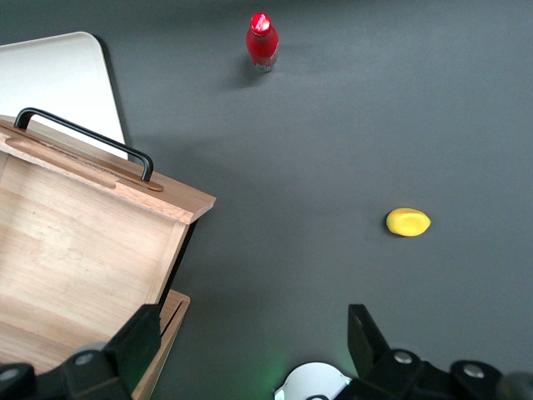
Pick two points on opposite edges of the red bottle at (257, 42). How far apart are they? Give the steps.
Actual size ~ 5.0 cm
Edges: (246, 42), (278, 42)
Size in the image = 278 - 246 = 32 px
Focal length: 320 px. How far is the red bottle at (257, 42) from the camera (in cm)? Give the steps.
Depth = focal length * actual size / size in the image = 320 * 5.0 / 32 = 50.0 cm
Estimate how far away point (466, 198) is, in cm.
66.8
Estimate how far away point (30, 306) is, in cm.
47.7
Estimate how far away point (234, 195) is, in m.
0.662
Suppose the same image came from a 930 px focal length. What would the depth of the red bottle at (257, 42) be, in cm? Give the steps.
Depth = focal length * actual size / size in the image = 930 * 5.0 / 32 = 145.3 cm
